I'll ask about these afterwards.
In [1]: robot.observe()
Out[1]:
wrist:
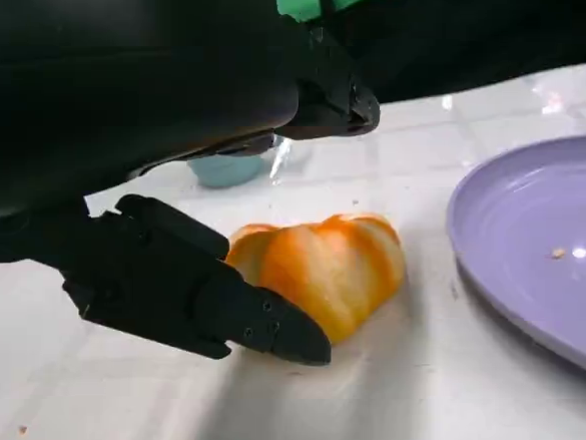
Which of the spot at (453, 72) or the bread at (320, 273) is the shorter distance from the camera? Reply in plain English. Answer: The bread at (320, 273) is the nearer one.
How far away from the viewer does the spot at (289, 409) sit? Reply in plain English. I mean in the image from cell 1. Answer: Looks like 17.0 cm.
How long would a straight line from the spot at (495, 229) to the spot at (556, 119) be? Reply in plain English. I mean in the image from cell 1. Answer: About 19.8 cm.
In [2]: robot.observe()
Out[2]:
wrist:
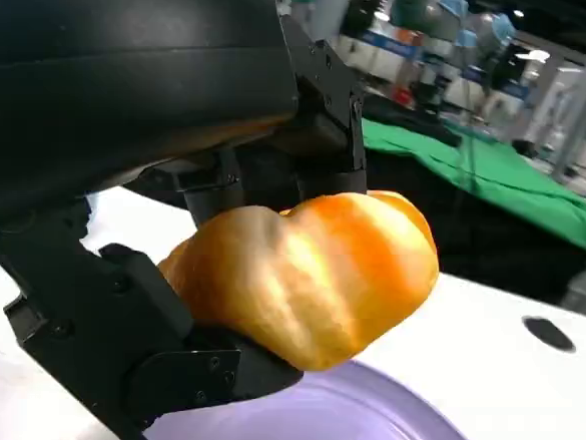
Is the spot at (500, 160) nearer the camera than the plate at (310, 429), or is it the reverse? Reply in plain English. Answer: Pretty sure it's the plate at (310, 429).
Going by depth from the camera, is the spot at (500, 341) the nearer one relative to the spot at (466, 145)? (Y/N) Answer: Y
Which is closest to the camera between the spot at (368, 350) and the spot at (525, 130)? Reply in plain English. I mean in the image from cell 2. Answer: The spot at (368, 350) is nearer the lens.
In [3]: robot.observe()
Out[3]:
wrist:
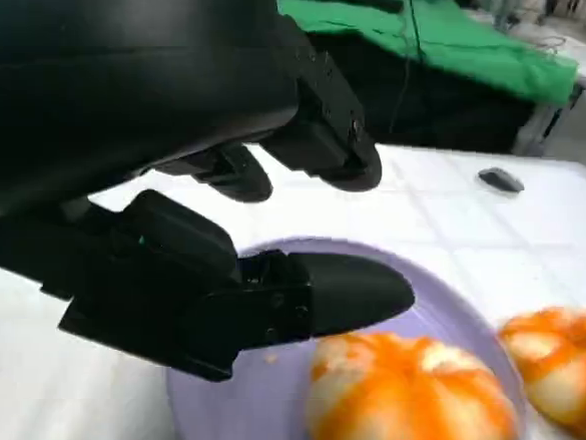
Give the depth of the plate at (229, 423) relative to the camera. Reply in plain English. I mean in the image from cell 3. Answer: Depth: 19.9 cm.
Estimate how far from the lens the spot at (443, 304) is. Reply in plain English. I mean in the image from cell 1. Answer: 20.0 cm, roughly.
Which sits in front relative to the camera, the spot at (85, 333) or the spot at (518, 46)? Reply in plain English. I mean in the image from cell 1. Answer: The spot at (85, 333) is closer to the camera.
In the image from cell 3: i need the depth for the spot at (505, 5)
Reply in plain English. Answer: 121.9 cm from the camera.
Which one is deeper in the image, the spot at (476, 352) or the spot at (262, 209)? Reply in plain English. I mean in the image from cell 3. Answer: My answer is the spot at (262, 209).
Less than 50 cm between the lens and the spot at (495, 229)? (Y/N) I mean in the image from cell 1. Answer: Y
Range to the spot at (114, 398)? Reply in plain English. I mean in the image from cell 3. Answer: Roughly 21.0 cm.
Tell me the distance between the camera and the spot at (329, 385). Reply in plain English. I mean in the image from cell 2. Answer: 25.6 cm or so.
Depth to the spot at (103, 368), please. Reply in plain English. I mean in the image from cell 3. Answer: Around 22.3 cm.
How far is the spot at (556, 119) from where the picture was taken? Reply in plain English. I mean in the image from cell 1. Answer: Estimated at 34.9 cm.
